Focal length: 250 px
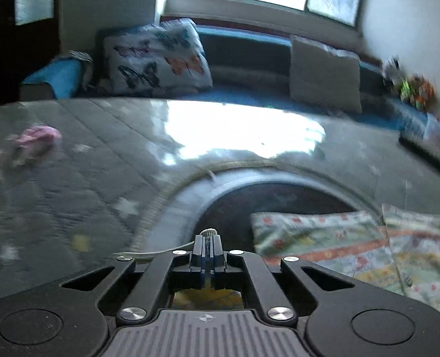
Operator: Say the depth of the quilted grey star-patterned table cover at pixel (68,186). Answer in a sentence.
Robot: The quilted grey star-patterned table cover at pixel (68,186) sits about 25.4 cm away.
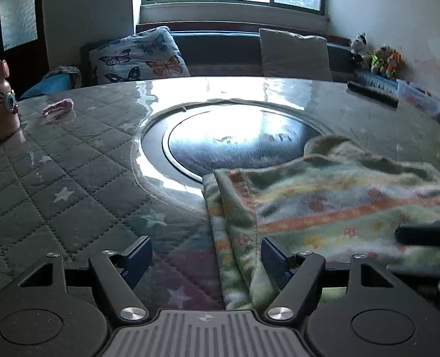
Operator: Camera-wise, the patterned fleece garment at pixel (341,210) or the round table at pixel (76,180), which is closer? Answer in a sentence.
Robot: I'd say the patterned fleece garment.
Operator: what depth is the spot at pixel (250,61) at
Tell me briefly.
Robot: Maybe 183.6 cm.
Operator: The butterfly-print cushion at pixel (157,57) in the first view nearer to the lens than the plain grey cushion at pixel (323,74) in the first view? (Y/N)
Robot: Y
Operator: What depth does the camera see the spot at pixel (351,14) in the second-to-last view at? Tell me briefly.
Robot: Roughly 215.4 cm from the viewpoint.
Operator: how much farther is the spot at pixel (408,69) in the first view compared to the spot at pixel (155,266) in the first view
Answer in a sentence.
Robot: It's 151.9 cm farther away.
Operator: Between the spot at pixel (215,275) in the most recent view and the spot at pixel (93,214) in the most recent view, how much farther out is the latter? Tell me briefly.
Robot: About 4.0 cm further away.
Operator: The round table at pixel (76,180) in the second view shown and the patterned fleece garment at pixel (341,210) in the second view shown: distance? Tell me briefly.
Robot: approx 26.9 cm
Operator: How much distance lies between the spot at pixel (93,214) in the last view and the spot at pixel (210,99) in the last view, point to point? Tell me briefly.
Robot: Approximately 33.7 cm.
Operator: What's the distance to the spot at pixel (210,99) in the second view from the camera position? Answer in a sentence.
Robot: I'd say 47.0 cm.
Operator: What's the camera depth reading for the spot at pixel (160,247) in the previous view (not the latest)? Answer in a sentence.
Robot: The camera is 21.8 cm from the spot at pixel (160,247) in the previous view (not the latest).
